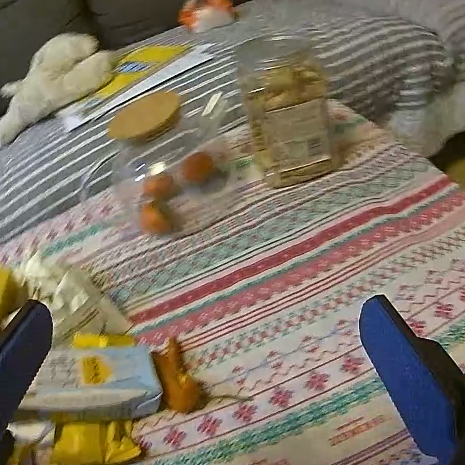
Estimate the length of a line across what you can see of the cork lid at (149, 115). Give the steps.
Real size ~ 7.8 cm
Opposite edges: (110, 136), (179, 100)
Size in the image = sqrt((179 - 110)**2 + (136 - 100)**2) = 78 px
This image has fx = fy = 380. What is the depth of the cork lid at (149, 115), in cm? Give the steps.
Distance from the camera = focal length * real size / size in the image = 380 * 7.8 / 78 = 38.0 cm
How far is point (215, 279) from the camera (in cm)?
34.9
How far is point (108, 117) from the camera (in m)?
0.56
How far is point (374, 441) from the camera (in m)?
0.19
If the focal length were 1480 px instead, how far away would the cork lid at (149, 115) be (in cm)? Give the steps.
Distance from the camera = focal length * real size / size in the image = 1480 * 7.8 / 78 = 148.0 cm
